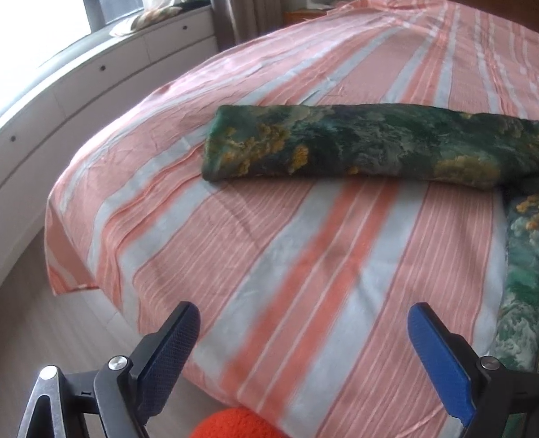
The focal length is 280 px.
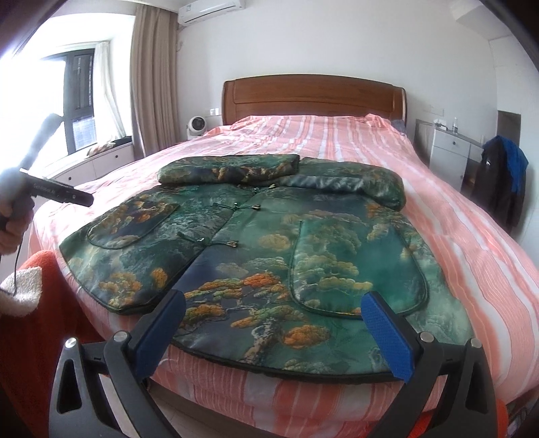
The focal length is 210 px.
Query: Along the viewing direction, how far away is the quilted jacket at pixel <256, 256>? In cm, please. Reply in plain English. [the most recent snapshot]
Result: The scene depth at the quilted jacket at pixel <256, 256> is 22.0 cm.
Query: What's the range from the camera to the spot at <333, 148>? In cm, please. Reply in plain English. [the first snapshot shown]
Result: The scene depth at the spot at <333, 148> is 25.8 cm.
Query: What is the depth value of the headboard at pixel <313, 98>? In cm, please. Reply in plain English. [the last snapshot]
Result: The estimated depth of the headboard at pixel <313, 98> from the camera is 165.7 cm.
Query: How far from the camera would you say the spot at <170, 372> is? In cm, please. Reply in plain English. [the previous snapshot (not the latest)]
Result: The distance from the camera to the spot at <170, 372> is 8.2 cm.
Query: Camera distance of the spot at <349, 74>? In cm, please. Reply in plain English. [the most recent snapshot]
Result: In camera coordinates, the spot at <349, 74> has a depth of 150.8 cm.
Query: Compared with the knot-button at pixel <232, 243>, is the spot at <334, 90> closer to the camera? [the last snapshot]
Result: no
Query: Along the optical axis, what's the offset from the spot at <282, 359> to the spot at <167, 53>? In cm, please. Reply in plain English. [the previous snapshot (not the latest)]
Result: Measured from the camera, the spot at <167, 53> sits behind the spot at <282, 359> by 137.0 cm.
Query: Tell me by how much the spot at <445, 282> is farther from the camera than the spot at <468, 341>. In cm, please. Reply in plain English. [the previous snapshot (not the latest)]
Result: Subtracting the depth of the spot at <468, 341> from that of the spot at <445, 282> gives 3.4 cm.
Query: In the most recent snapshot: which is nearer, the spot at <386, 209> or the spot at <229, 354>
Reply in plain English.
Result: Between the spot at <386, 209> and the spot at <229, 354>, the lens is nearest to the spot at <229, 354>.
